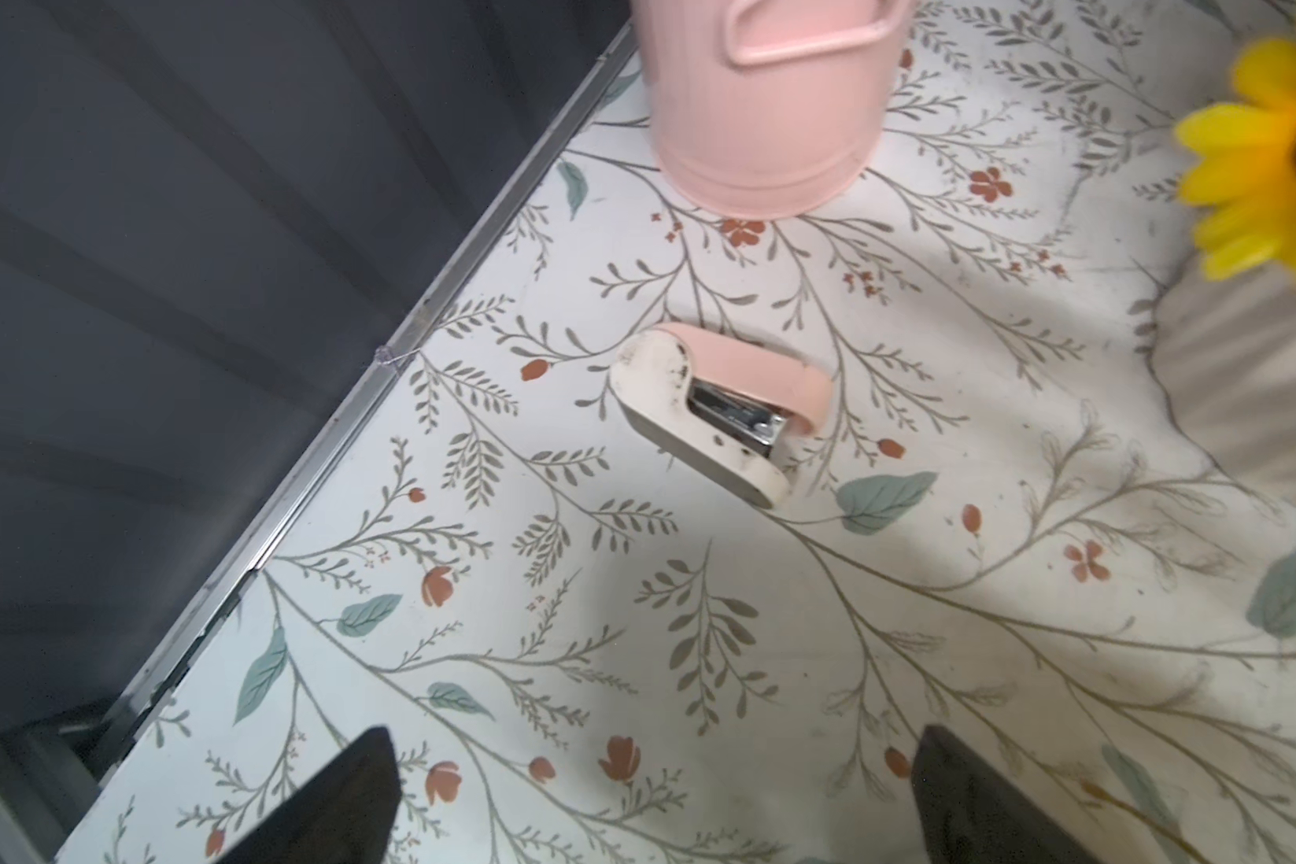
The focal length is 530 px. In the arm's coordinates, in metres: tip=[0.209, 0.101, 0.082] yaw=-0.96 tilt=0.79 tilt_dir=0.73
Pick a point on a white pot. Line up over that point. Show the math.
White pot: at (1279, 369)
Where the gripper would land: (682, 705)
Error right in the picture ≈ 0.153 m
Error up in the picture ≈ 0.077 m
Picture right, in the arm's axes = (cos(yaw), sin(yaw)) = (cos(-0.96), sin(-0.96)) = (0.574, -0.819)
Picture up, in the arm's axes = (-sin(yaw), cos(yaw)) = (0.819, 0.574)
Move = error right · picture right + error up · picture up = 0.153 · (0.574, -0.819) + 0.077 · (0.819, 0.574) = (0.151, -0.081) m
Target = tip + move = (0.209, 0.101) + (0.151, -0.081) = (0.360, 0.020) m
Distance to move = √(0.151² + (-0.081)²) = 0.171 m
Lined up before moving (within 0.02 m)? 0.171 ≥ 0.02, so no
